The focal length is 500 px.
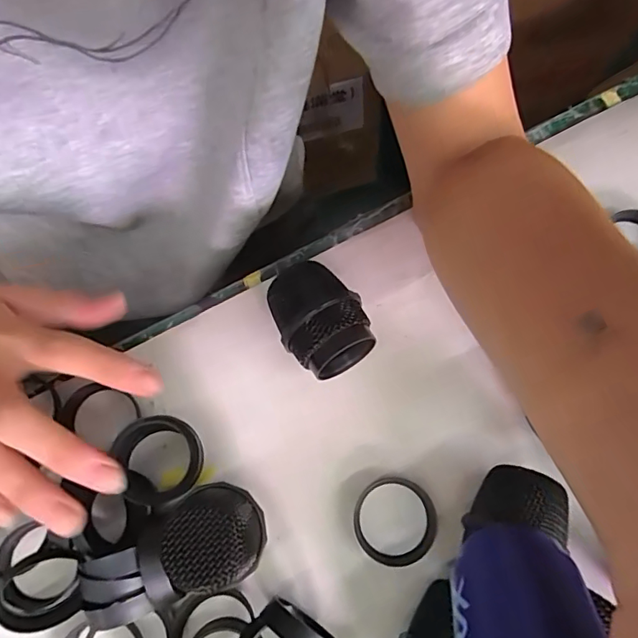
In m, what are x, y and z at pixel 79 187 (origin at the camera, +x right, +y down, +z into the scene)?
(-0.158, -0.087, 0.328)

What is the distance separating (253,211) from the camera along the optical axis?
31.0 cm

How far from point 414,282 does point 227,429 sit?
0.474ft

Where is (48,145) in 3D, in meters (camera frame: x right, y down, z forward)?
(-0.168, -0.107, 0.308)

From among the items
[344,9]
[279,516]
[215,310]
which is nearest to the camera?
[344,9]

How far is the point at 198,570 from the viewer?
8.61 inches

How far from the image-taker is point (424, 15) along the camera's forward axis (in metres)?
0.201

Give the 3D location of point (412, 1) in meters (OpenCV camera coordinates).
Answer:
(0.037, -0.126, 0.197)

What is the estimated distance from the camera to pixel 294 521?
27.4 centimetres

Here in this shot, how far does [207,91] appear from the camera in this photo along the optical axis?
12.07 inches

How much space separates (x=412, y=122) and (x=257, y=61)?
8.5 cm

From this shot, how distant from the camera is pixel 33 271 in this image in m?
0.385

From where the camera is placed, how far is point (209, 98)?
1.010 ft

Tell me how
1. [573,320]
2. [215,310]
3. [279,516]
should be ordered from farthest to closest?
[215,310], [279,516], [573,320]

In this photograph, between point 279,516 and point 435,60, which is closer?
point 435,60

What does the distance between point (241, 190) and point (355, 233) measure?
78 millimetres

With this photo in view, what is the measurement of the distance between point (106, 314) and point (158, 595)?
0.151 metres

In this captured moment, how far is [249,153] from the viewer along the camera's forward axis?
27.5 cm

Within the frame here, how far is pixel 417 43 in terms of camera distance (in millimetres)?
206

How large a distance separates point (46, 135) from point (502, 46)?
263mm

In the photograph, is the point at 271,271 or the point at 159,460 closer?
the point at 159,460

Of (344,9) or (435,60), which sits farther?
(344,9)
